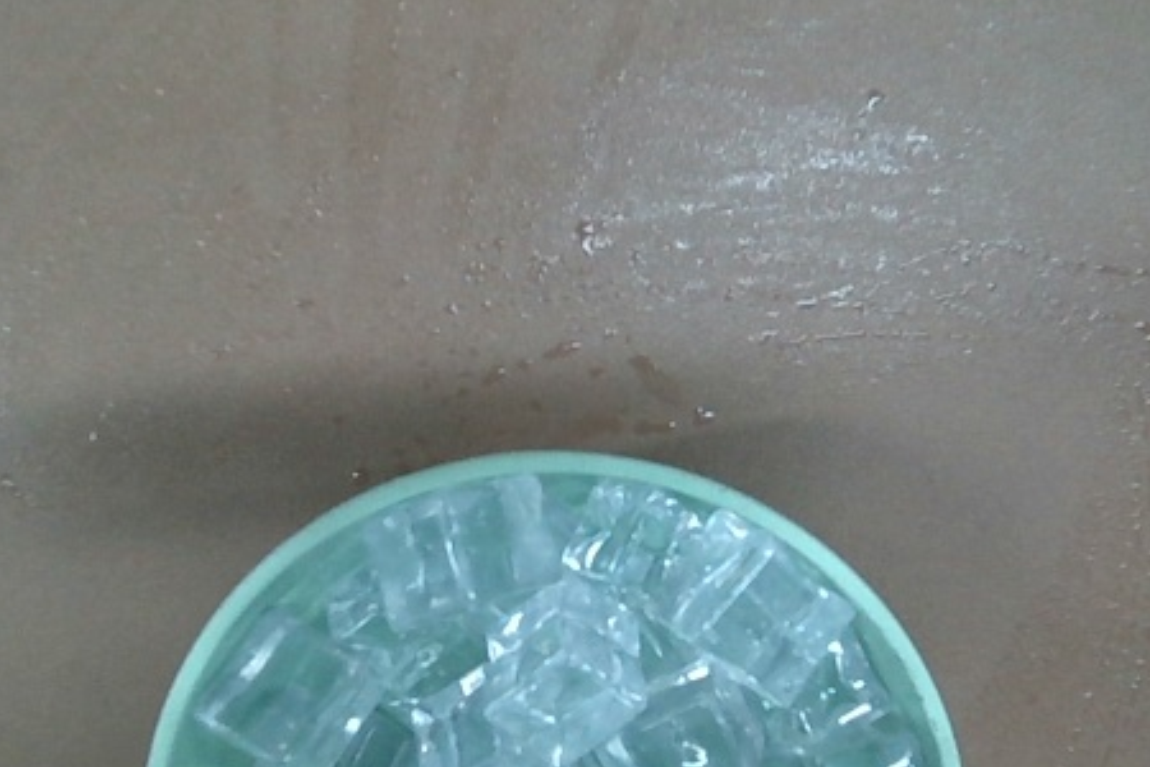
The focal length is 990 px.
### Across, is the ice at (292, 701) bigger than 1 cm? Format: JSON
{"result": true}

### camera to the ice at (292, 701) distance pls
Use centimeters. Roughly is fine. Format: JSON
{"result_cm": 16}

